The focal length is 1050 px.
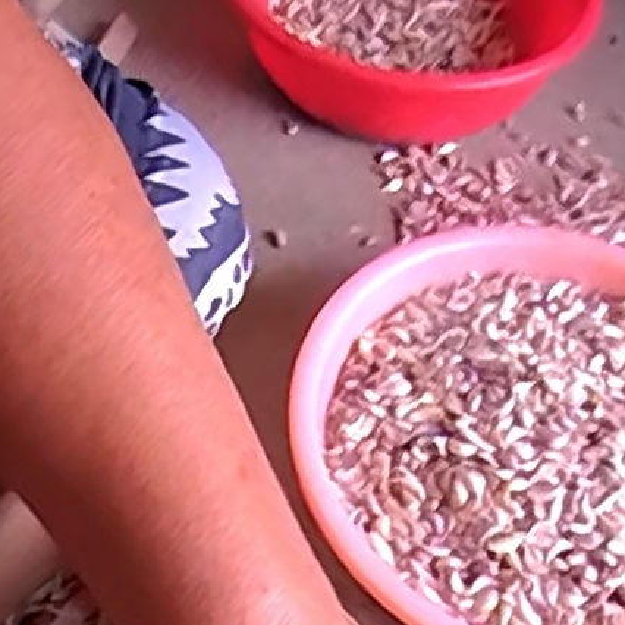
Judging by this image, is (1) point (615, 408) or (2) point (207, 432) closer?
(2) point (207, 432)

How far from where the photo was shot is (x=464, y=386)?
75.9cm

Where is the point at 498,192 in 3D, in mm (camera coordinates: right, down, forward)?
(182, -117, 1038)

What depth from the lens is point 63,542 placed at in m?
0.280

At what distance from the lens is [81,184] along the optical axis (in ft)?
0.904

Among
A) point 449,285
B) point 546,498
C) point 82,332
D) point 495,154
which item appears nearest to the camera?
point 82,332

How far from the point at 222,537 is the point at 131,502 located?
0.078 feet

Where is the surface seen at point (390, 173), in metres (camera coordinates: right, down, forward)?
(0.078, -0.138, 1.048)

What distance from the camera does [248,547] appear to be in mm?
256

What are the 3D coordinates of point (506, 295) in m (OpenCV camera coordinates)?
(0.151, -0.013, 0.825)

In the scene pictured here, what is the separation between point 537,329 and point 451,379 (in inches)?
3.53

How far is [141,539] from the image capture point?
254 millimetres

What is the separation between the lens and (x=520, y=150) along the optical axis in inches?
42.52

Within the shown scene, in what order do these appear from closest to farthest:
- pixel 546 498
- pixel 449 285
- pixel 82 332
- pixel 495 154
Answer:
1. pixel 82 332
2. pixel 546 498
3. pixel 449 285
4. pixel 495 154

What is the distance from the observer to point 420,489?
724 mm

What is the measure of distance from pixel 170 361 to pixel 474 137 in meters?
0.894

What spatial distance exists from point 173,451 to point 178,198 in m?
0.118

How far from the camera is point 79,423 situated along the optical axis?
0.856ft

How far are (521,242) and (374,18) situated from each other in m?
0.394

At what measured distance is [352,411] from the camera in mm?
765

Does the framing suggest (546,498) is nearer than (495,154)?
Yes

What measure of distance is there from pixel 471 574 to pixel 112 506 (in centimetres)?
48.0

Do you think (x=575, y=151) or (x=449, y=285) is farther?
(x=575, y=151)
